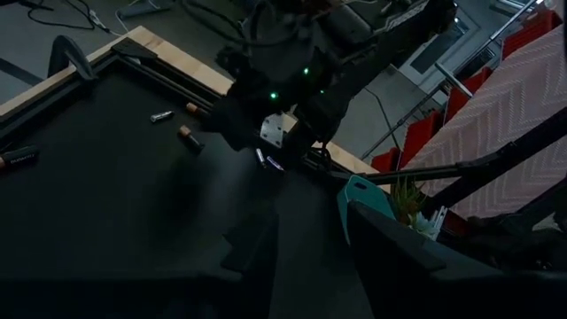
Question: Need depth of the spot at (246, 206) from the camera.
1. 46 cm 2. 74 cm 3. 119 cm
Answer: 1.

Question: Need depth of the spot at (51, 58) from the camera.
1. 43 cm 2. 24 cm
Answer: 1.

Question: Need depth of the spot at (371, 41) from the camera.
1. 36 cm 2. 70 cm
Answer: 1.

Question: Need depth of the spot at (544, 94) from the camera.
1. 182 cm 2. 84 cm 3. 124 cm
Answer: 3.

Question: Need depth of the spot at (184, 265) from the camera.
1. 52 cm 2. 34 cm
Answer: 2.

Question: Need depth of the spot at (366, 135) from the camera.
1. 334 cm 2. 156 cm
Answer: 1.

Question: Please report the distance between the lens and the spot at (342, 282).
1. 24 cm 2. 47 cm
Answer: 2.

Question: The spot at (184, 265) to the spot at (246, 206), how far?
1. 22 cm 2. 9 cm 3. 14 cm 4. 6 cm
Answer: 3.

